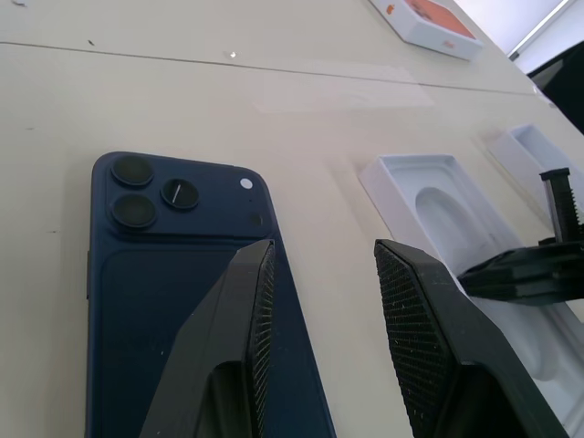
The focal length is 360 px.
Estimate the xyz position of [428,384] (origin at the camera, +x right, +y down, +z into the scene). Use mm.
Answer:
(26, 31, 67)

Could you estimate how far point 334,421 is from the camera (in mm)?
144

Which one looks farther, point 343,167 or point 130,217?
point 343,167

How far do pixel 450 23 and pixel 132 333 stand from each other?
571mm

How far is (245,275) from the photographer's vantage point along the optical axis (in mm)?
80

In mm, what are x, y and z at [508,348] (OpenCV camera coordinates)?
(38, 22, 62)

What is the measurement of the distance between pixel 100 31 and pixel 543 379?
33.3 centimetres

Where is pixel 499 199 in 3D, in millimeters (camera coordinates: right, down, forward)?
(195, -20, 334)

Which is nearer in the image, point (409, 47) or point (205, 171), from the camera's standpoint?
point (205, 171)

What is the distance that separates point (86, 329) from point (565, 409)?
0.262m

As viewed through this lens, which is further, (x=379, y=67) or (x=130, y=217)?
(x=379, y=67)

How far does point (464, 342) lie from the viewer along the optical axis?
6.1 cm

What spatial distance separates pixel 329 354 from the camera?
159 millimetres

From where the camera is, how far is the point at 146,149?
17.4cm

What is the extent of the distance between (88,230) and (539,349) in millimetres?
278

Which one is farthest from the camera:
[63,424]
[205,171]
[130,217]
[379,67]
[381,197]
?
[379,67]

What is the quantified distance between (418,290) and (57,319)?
0.377 ft

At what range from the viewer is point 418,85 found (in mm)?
394

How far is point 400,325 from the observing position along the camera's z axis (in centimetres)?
8.2

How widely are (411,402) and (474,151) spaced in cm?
35.4

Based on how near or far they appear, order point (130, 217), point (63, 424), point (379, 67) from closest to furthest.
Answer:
1. point (63, 424)
2. point (130, 217)
3. point (379, 67)

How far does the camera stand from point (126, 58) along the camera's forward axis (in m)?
0.201

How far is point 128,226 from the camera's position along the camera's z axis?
13.5cm
